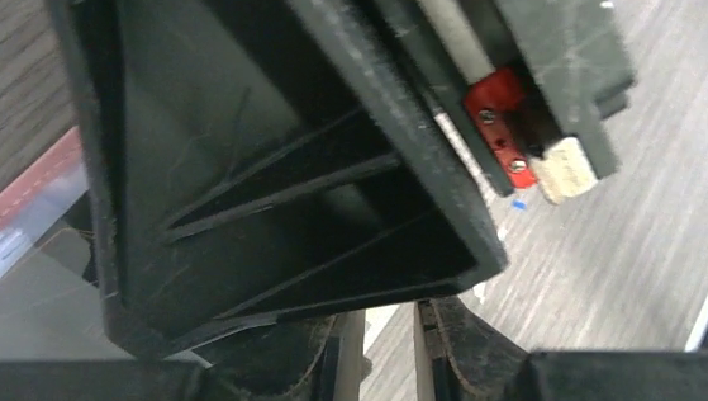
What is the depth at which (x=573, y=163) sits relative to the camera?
6.5 centimetres

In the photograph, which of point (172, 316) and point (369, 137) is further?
point (172, 316)

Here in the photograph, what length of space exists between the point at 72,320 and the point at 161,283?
50 mm

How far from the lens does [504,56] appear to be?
0.220ft

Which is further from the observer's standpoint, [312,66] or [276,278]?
[276,278]

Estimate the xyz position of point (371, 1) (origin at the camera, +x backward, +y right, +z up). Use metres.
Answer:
(-0.063, 0.002, 0.023)

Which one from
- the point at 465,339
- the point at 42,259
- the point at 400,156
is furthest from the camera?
the point at 42,259

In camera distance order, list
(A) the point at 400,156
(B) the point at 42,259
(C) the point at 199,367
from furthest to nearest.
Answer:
(B) the point at 42,259 > (A) the point at 400,156 > (C) the point at 199,367

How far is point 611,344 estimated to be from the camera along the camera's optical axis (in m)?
0.25

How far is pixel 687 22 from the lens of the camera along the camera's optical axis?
0.28 meters

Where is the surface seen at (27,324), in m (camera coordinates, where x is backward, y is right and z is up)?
(-0.131, -0.075, -0.029)

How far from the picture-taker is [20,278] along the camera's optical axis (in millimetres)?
130

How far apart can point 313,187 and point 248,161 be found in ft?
0.04

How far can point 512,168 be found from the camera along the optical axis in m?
0.08

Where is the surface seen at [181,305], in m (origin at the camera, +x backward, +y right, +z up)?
(-0.103, -0.031, -0.019)

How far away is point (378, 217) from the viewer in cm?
8.8

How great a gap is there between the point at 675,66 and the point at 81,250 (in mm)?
287

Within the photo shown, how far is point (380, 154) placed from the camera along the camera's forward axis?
2.73 inches

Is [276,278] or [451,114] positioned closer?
[451,114]

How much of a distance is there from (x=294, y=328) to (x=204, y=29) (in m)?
0.05

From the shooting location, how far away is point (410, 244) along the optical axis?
8.4 cm

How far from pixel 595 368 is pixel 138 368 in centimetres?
2.9
